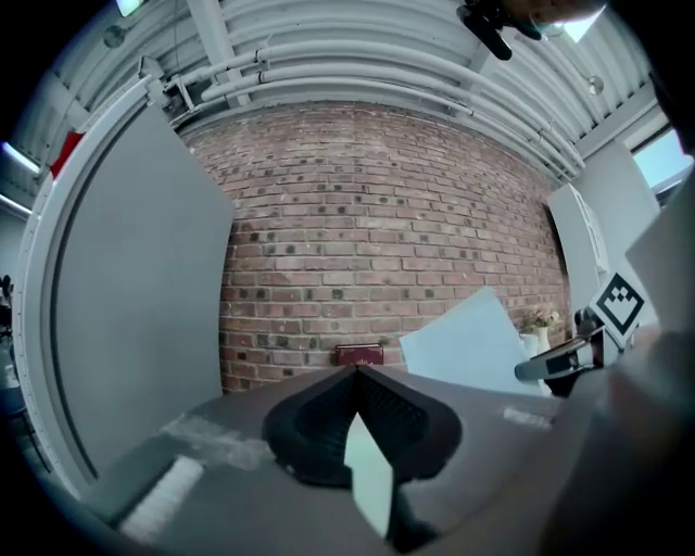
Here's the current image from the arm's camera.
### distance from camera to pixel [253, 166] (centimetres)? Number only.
66.9

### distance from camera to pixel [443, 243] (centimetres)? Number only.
64.7

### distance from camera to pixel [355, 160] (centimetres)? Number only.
70.0

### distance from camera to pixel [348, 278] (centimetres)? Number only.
59.6

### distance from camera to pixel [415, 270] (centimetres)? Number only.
61.7

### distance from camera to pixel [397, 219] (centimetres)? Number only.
65.1

